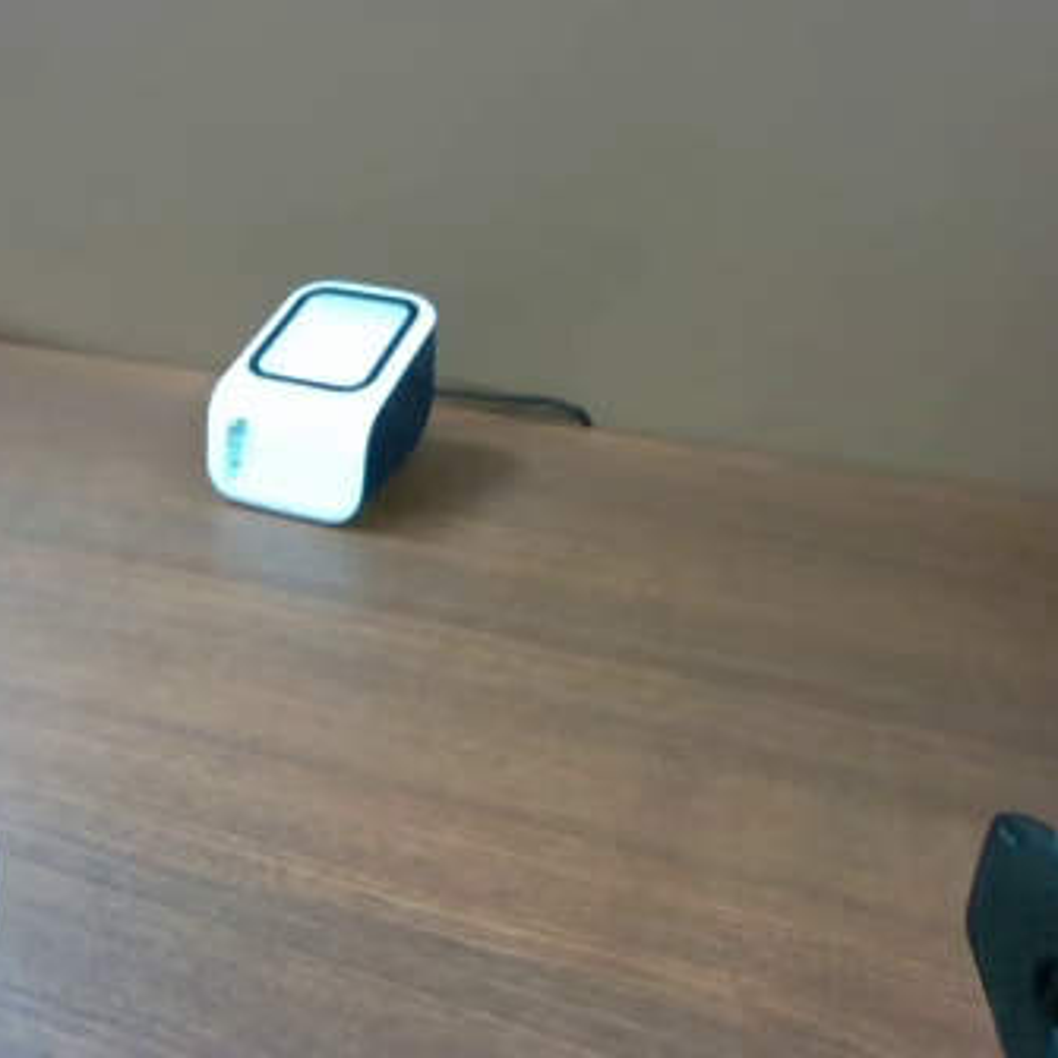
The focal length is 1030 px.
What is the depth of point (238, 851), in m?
0.325
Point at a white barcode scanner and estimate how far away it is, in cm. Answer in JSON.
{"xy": [323, 393], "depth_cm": 50.4}
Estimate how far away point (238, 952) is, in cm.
29.2
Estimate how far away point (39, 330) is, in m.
0.720
